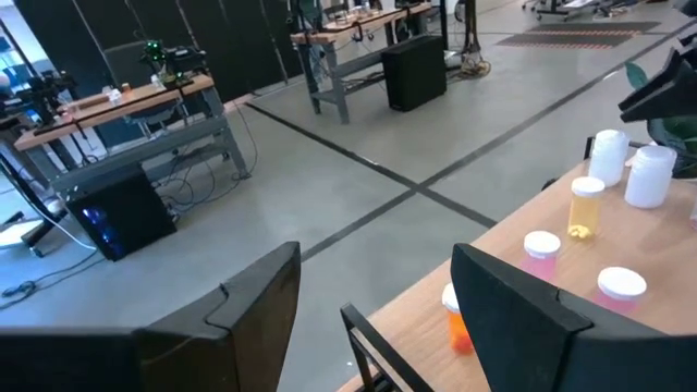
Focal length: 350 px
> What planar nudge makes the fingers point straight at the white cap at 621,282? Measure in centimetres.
It needs 17.6 centimeters to the right and 8.1 centimeters down.
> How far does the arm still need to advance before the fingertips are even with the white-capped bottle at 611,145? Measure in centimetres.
Approximately 29.4 centimeters.
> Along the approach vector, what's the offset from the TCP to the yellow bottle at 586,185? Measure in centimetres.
Approx. 22.6 centimeters.
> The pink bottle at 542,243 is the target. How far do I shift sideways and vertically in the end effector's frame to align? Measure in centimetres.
The alignment correction needed for the pink bottle at 542,243 in the gripper frame is 14.6 centimeters to the right and 7.7 centimeters down.
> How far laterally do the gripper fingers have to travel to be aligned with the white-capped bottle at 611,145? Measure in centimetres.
For the white-capped bottle at 611,145: 28.2 centimeters to the right.
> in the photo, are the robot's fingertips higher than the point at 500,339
Yes.
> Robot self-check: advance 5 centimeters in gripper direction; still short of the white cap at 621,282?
yes
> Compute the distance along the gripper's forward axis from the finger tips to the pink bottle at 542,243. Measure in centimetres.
16.1 centimeters forward.
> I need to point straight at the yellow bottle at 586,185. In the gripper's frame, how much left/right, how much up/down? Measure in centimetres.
The sideways and vertical offset from the gripper's axis to the yellow bottle at 586,185 is 21.7 centimeters to the right and 4.8 centimeters down.
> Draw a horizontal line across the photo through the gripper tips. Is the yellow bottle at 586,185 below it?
No.
